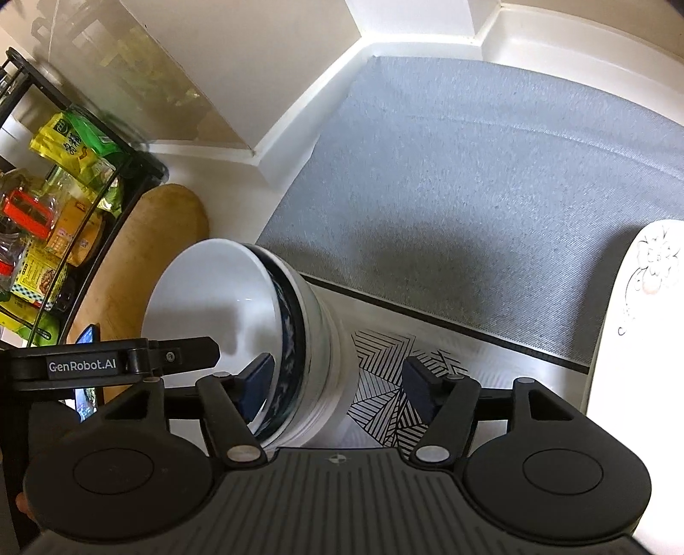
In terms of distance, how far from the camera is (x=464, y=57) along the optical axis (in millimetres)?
295

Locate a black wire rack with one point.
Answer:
(64, 213)

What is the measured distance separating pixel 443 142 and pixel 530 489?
32.4cm

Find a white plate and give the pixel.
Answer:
(633, 342)

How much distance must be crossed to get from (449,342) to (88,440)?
227 mm

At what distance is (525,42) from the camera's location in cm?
31.2

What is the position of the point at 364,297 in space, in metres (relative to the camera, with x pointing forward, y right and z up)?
(0.269, 0.022, -0.008)

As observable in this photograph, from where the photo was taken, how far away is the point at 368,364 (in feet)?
0.76

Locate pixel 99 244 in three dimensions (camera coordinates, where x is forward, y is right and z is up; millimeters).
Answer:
(434, -401, 73)

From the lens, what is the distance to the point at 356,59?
33.7 centimetres

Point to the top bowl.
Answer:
[214,298]

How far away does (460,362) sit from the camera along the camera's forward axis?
0.725 feet

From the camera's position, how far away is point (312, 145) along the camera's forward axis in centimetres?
33.9

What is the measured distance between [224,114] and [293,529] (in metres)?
0.31

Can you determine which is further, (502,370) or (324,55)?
(324,55)

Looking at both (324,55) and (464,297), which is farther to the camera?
(324,55)

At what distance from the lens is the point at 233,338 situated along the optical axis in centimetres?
18.0

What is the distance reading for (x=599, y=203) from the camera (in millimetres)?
220

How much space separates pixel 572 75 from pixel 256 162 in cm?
43.9
